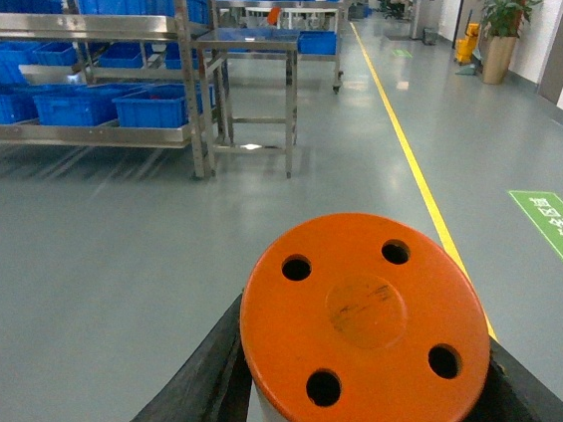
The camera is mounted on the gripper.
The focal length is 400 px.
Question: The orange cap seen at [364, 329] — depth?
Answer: 6.7 centimeters

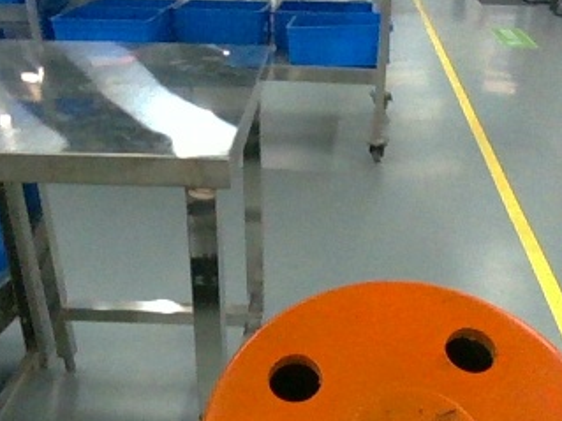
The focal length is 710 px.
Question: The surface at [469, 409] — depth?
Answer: 6.9 centimeters

